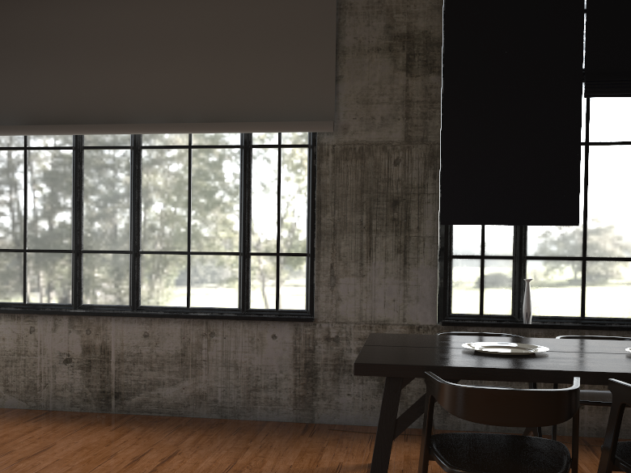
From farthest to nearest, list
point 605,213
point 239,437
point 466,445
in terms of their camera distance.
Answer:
point 605,213 → point 239,437 → point 466,445

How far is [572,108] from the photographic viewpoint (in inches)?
256

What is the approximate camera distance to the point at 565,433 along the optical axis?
6.40 m

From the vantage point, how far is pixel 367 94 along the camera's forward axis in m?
6.73

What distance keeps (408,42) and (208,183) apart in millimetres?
2305

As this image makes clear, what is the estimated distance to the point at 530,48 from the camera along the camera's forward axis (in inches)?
259

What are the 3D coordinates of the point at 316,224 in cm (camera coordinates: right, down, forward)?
(1, -11, 676)

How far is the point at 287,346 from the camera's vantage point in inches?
266

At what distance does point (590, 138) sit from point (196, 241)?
149 inches

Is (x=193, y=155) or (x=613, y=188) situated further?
(x=193, y=155)

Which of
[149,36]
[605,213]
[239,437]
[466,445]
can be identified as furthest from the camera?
[149,36]

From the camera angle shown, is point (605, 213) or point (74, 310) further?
point (74, 310)

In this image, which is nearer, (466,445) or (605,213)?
(466,445)

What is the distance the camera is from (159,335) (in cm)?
692

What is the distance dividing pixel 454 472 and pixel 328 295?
346 centimetres

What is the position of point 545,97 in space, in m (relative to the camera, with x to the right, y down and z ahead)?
(2.06, -1.24, 6.54)

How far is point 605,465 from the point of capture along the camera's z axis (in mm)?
3546

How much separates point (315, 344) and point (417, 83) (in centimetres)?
259

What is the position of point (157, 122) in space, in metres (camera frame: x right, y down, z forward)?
(-1.52, -1.09, 6.93)

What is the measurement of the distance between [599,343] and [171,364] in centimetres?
391

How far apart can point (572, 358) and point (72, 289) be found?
4940mm

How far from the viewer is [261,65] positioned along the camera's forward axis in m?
6.84

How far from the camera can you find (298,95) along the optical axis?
6.78m
